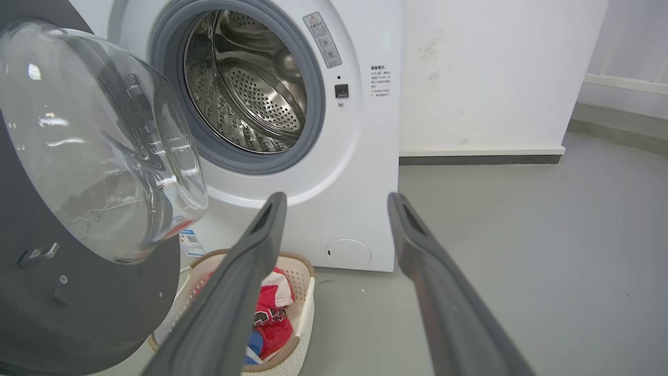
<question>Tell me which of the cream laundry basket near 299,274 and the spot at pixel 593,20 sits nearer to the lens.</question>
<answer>The cream laundry basket near 299,274.</answer>
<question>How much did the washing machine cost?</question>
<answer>I can't tell the washing machine's price from the photo.</answer>
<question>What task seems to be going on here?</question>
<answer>A robot or hand-held gripper seems to be moving laundry between a basket and a washing machine.</answer>
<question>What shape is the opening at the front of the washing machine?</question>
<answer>The opening is round.</answer>
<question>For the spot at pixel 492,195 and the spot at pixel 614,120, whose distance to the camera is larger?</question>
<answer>The spot at pixel 614,120.</answer>
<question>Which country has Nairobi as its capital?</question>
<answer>Kenya</answer>
